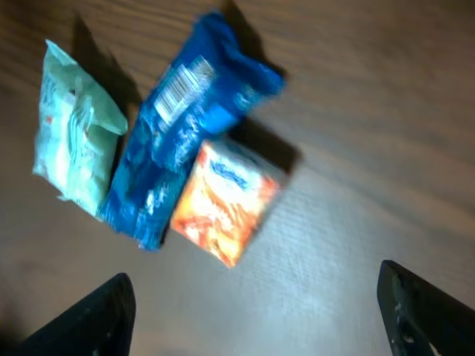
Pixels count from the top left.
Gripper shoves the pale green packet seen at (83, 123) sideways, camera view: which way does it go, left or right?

left

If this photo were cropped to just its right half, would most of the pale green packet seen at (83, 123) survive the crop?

no

